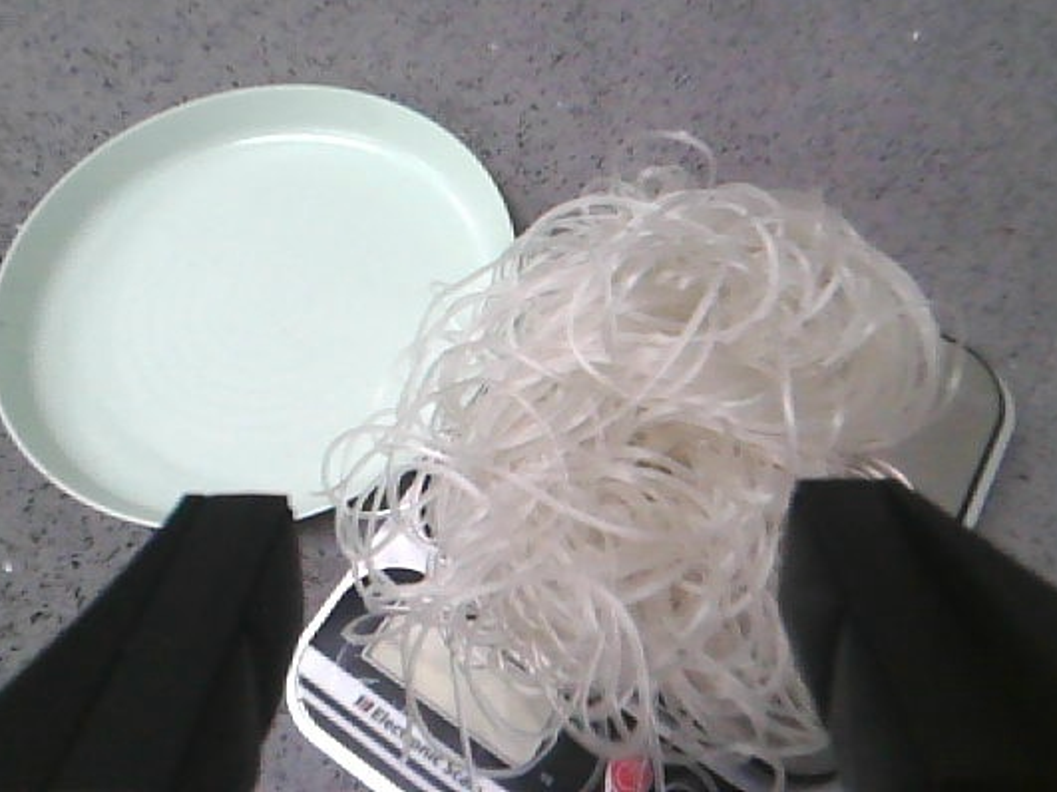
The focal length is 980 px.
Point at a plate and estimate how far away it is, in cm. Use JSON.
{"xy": [210, 303], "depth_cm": 36.0}
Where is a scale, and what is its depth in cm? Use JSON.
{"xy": [347, 697], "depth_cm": 27.3}
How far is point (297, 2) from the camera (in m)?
0.449
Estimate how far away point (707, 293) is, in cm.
24.1
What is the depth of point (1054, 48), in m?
0.430
